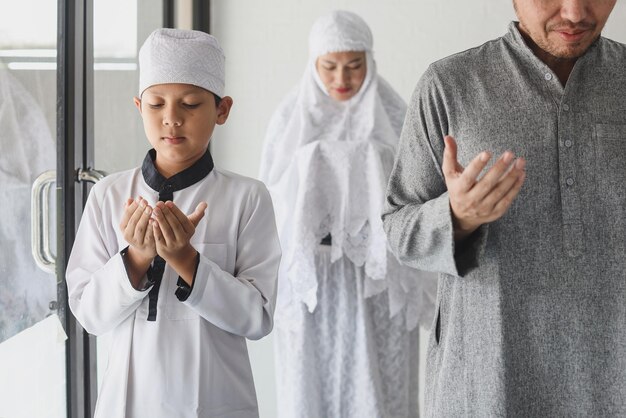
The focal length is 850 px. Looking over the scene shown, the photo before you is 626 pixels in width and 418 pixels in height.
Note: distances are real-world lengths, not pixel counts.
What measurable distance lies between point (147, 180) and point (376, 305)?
1368 mm

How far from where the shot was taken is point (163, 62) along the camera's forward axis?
1.54m

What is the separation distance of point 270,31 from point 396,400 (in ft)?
5.86

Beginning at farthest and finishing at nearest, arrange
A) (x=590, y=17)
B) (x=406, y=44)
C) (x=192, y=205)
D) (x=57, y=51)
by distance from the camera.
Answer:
1. (x=406, y=44)
2. (x=57, y=51)
3. (x=192, y=205)
4. (x=590, y=17)

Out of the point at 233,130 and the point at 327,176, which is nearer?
the point at 327,176

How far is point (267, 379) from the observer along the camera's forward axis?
3732 mm

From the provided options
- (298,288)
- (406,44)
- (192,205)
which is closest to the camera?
(192,205)

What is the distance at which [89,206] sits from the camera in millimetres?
1561

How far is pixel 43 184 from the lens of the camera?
199 centimetres

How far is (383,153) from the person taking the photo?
2.77 metres

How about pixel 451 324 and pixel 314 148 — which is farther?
pixel 314 148

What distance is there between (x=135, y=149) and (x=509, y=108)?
186 centimetres

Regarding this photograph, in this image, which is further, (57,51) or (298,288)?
(298,288)

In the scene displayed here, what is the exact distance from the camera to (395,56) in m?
3.62

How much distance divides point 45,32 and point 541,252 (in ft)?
4.35

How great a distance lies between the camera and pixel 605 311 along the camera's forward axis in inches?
50.4

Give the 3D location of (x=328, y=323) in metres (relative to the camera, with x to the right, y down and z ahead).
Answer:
(0.05, 0.38, 2.79)

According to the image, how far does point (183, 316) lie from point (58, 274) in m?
0.70

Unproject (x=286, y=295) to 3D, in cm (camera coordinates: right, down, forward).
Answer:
(-9, 28, 279)

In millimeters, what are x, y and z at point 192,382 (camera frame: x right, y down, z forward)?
(-211, 304, 1485)

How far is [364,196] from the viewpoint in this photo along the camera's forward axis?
275cm

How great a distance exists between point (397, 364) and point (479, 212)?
1.68 meters

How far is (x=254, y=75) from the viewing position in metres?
3.81
